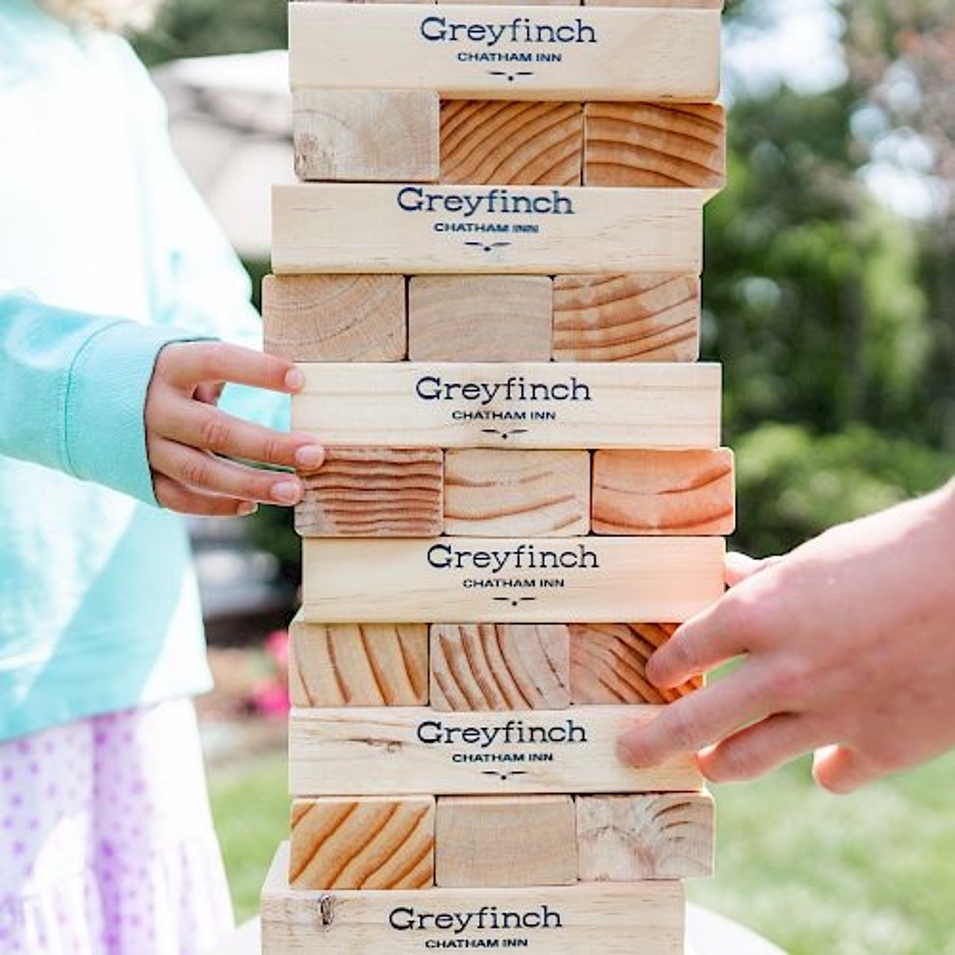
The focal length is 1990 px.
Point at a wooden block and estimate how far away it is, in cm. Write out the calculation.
Pixel: (482, 230)
Opposite edges: (272, 226), (700, 230)
Size in pixels = sqrt((700 - 272)^2 + (230 - 226)^2) = 428 px
Physical size: about 19.0 cm
Depth = focal length * physical size / size in pixels = 1990 * 19.0 / 428 = 88.3 cm
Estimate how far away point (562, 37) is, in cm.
88.5
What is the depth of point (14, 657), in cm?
105.6
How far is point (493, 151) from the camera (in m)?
0.892
